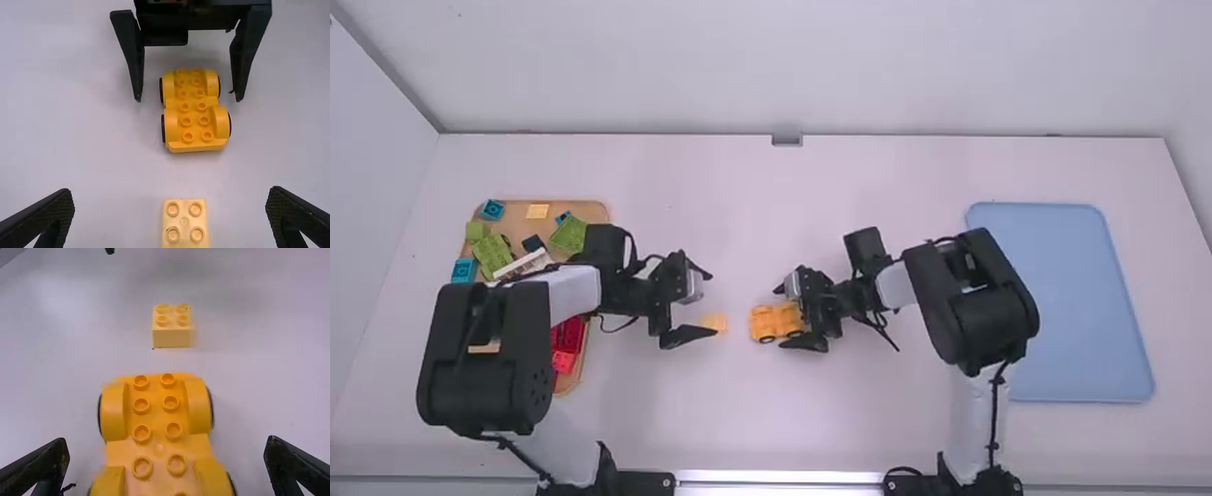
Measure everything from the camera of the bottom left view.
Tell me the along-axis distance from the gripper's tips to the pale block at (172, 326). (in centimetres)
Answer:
8.7 centimetres more.
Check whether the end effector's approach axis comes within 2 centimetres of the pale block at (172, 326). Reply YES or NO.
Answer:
NO
